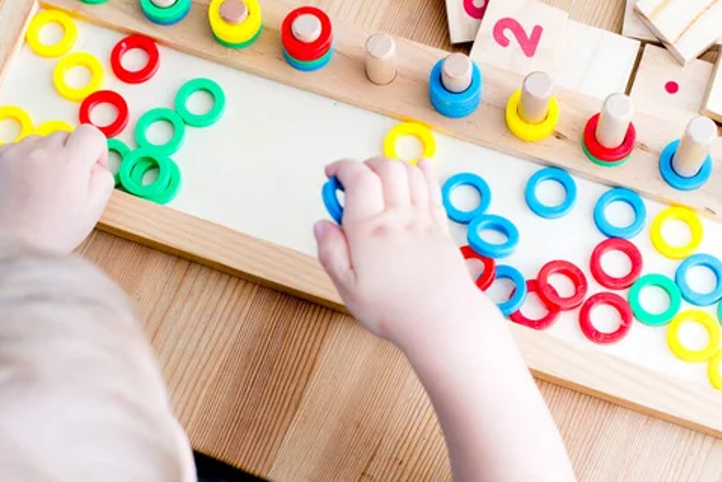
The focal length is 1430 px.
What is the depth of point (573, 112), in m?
0.71
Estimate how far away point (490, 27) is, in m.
0.73
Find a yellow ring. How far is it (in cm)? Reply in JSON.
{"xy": [681, 218], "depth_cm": 69.3}
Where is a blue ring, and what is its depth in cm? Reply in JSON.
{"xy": [455, 98], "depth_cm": 69.9}
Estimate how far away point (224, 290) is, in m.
0.70
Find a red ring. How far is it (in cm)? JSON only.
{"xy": [603, 150], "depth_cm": 69.4}
